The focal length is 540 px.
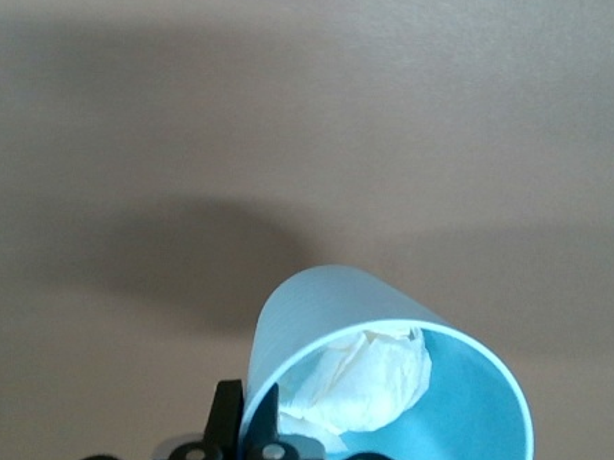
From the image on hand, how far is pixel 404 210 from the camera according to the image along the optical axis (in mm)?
263

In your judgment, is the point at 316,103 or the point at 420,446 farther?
the point at 316,103

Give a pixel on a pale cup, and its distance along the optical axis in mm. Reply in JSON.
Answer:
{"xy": [391, 409], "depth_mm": 189}

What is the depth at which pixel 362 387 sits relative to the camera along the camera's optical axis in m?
0.188

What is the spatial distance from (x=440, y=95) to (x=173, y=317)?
0.573ft

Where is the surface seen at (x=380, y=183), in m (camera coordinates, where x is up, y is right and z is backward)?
(0.022, 0.035, -0.258)

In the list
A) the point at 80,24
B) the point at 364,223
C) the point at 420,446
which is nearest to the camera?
the point at 420,446

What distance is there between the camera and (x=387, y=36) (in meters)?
0.234

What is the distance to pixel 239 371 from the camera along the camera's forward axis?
295 millimetres

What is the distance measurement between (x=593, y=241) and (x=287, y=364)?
206 millimetres

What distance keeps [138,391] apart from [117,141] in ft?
0.470

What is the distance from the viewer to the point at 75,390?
0.298m

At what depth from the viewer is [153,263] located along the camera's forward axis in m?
0.271

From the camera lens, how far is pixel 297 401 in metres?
0.186

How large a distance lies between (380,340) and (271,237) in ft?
0.307

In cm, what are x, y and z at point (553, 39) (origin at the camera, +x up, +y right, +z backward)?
(8.4, 10.9, -23.6)

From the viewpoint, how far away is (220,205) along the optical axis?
0.855 ft

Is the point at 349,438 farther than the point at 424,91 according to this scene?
No
